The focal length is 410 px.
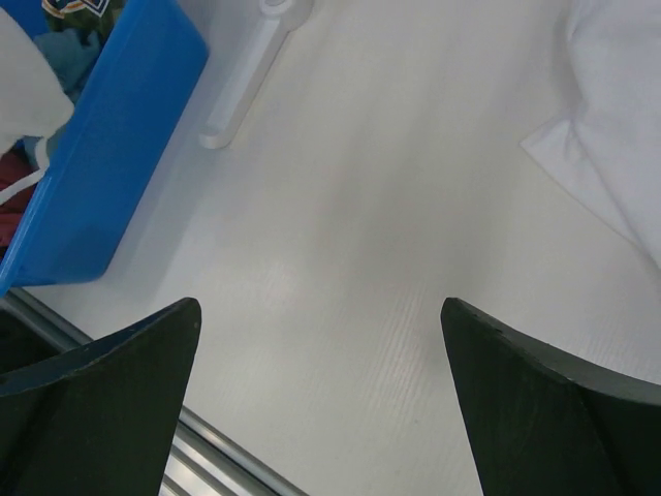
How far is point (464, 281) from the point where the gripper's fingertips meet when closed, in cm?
22.2

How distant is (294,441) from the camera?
36.8cm

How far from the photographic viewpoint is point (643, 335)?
28.7cm

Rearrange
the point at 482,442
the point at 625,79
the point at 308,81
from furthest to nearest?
the point at 308,81 → the point at 625,79 → the point at 482,442

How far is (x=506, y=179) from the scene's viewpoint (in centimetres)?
34.2

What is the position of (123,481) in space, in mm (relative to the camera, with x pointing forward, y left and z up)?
(93, 48, -53)

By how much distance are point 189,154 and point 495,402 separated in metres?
0.459

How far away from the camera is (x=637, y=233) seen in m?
0.285

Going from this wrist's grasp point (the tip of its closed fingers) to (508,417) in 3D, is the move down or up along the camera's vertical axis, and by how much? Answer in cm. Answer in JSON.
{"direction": "down", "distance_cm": 2.0}

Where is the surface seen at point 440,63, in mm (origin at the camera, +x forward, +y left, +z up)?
(384, -105, 180)

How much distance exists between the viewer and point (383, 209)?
0.378m

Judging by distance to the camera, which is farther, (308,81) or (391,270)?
(308,81)

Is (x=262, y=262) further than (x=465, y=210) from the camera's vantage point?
Yes

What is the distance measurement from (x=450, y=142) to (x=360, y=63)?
133 millimetres

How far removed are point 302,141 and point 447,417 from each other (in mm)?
297

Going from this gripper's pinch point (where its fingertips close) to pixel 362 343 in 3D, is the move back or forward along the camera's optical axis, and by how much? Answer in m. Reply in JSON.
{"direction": "forward", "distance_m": 0.213}

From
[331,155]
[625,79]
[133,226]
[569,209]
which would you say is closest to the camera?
[625,79]

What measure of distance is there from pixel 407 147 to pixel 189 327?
0.980 feet

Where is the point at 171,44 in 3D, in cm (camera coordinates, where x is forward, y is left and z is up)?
(43.7, 17.3, 22.5)

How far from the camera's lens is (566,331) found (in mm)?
305

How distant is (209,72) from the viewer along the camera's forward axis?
494 mm

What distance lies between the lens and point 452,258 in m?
0.346

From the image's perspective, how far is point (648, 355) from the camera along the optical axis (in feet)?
0.931

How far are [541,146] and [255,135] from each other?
0.940ft

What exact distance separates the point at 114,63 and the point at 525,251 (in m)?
0.406

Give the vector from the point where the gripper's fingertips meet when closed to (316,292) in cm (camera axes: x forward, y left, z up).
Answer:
(23.8, 1.0, -1.9)
